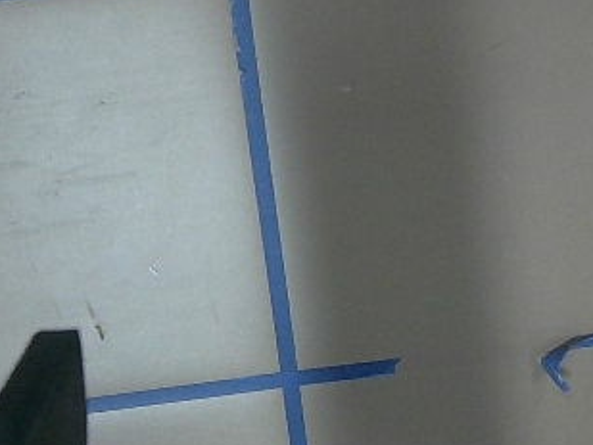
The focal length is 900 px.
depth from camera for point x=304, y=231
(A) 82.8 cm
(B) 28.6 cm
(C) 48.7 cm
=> C
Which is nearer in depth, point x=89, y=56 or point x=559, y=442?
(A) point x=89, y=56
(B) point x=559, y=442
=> A
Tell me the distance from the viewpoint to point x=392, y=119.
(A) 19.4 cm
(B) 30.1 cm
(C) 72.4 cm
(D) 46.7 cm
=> D
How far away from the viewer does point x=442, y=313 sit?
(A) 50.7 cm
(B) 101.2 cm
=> A
